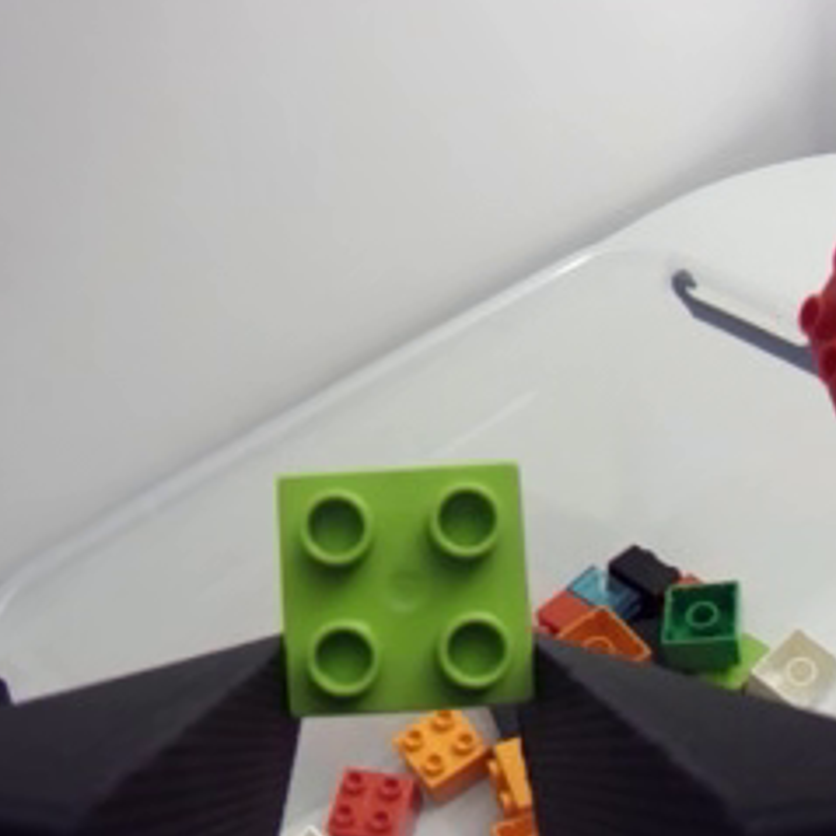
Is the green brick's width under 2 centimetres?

No.

